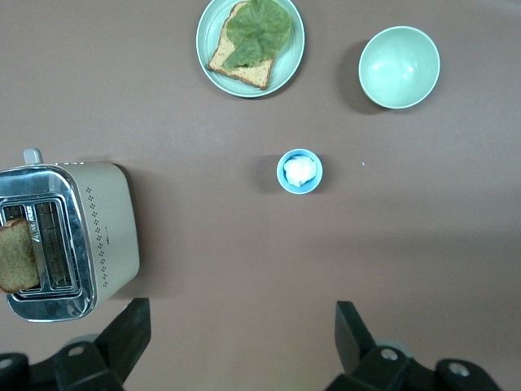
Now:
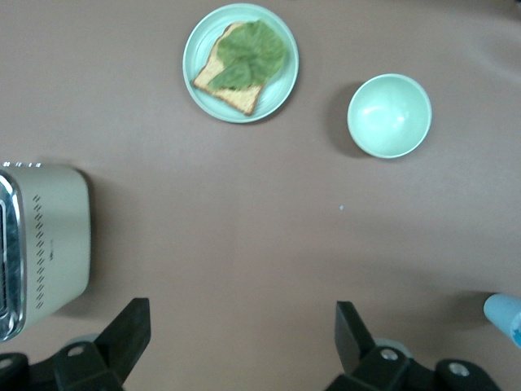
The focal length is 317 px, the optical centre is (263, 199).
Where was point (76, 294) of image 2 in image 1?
[131, 276]
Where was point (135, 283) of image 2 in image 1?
[181, 261]
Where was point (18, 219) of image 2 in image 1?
[77, 209]
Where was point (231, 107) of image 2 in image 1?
[247, 83]
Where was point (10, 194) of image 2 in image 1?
[68, 187]
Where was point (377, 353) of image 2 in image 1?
on the gripper
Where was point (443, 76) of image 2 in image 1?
[448, 21]
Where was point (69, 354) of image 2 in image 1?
on the gripper
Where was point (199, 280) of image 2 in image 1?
[239, 250]
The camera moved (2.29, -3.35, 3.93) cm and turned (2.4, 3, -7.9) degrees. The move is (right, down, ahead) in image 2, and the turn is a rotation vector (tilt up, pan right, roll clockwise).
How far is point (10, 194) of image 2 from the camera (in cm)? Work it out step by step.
Match in image 1: (68, 187)
Lens distortion: small
With the camera's turn undone = (68, 187) rotated by (-2.4, -3, 7.9) degrees = (48, 171)
Disparity in x = 48 - 10 = 38 px
Pixels from centre = 48 - 263 = -215 px
Depth = (focal length * move right - pixels from centre * move ahead) / disparity = (317 * 2.29 - (-215) * 3.93) / 38 = (725.93 - (-844.95)) / 38 = 1570.88 / 38 = 41.3 cm
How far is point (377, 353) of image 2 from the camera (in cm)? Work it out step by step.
Match in image 1: it moves with the camera, so can't triangulate
Depth ≈ 10.8 cm
